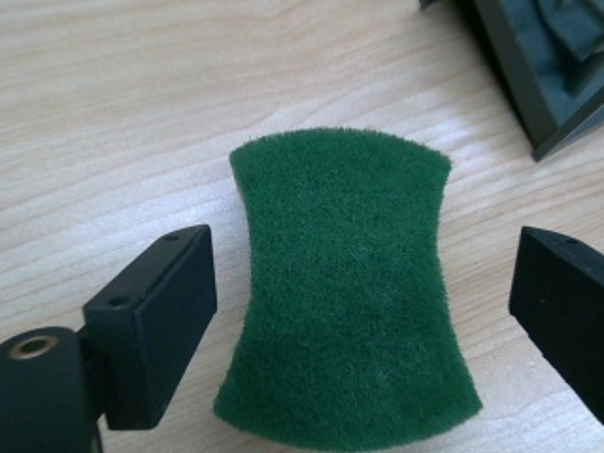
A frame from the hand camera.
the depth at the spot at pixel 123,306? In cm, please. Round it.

approximately 7 cm

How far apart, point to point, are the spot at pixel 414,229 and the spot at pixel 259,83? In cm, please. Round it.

approximately 10 cm

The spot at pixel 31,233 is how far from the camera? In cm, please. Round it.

approximately 16 cm

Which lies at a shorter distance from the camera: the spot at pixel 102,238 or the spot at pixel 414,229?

the spot at pixel 414,229

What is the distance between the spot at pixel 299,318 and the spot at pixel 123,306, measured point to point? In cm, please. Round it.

approximately 6 cm

